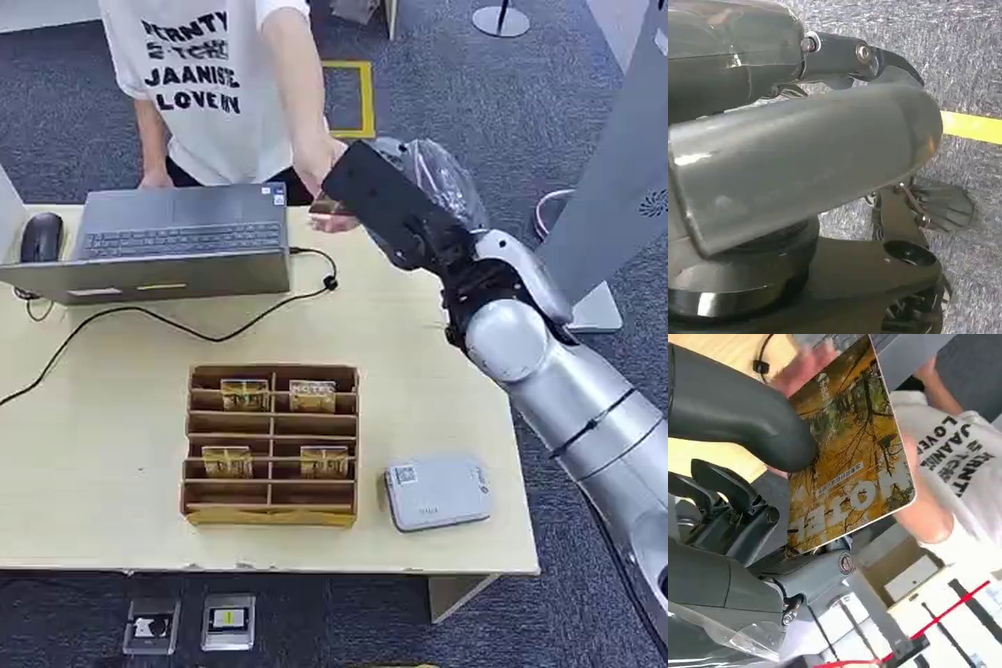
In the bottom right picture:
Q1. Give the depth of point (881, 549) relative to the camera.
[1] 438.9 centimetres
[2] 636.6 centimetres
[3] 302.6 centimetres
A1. [3]

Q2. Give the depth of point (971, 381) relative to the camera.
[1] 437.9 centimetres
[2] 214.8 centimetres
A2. [2]

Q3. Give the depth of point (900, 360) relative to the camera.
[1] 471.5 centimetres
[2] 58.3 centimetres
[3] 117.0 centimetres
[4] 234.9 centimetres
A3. [2]

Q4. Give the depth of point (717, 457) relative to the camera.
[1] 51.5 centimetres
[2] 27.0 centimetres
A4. [1]

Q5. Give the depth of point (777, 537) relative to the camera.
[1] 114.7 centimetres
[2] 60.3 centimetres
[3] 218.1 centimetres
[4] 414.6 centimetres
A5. [3]

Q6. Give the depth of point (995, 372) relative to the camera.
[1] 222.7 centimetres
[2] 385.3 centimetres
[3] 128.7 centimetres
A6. [1]

